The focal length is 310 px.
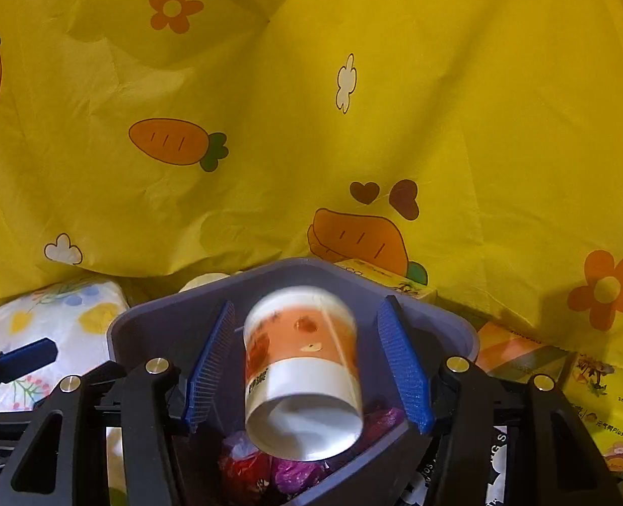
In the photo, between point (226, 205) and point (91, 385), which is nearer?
point (91, 385)

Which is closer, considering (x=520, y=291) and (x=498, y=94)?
(x=498, y=94)

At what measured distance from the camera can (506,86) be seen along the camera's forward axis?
7.72 inches

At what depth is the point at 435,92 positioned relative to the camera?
0.814 feet

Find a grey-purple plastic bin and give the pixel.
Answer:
[146,334]

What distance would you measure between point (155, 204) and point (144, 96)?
0.180 metres

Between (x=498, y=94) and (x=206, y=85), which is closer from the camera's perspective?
(x=498, y=94)

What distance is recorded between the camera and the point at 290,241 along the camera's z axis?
1.789 ft

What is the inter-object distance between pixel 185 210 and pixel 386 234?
330mm

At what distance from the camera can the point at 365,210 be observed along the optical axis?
0.378 metres

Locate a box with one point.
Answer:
(383, 278)

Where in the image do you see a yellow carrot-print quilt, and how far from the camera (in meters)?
(307, 101), 0.391 meters

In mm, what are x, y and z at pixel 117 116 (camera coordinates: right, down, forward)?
(-308, -210, 386)

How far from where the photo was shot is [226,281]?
12.19 inches

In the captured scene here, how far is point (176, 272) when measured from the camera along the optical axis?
1.661 ft

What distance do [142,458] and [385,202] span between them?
1.161 feet

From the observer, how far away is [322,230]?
0.431m

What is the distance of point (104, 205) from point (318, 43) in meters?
0.400

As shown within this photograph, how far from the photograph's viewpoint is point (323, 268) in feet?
1.065

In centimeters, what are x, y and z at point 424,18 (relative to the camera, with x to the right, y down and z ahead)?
(10.8, -21.5, 21.5)
